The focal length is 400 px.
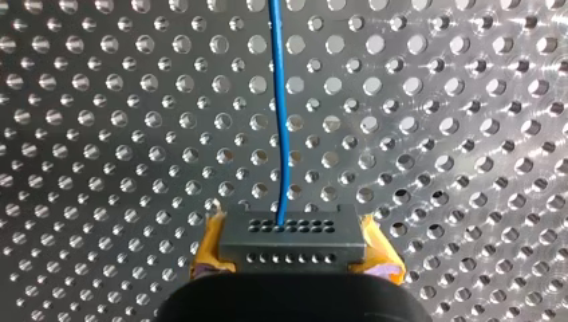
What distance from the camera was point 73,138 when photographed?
0.238 m

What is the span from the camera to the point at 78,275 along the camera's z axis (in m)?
0.268

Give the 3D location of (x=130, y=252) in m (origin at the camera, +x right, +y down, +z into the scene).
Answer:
(-0.099, 0.051, 0.258)

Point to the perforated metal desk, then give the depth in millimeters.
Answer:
[101,101], 230 millimeters

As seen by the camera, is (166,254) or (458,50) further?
(166,254)

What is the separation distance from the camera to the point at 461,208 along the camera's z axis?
22.4cm

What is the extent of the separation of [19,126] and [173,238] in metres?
0.111

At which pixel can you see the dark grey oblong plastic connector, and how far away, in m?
[292, 232], 0.117 m

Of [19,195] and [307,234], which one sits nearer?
[307,234]

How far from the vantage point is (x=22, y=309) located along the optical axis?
0.931 feet

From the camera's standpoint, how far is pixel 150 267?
26.0cm

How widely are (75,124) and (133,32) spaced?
65mm

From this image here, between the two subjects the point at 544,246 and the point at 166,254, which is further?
the point at 166,254

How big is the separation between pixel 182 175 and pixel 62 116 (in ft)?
0.250

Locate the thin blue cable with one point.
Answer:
[280,114]

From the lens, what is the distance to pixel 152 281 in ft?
0.863

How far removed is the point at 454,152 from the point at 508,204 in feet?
0.141

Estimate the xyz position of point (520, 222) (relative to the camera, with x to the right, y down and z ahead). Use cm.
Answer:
(12.9, 2.7, 22.3)

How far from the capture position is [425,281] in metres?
0.241

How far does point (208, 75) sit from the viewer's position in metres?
0.216
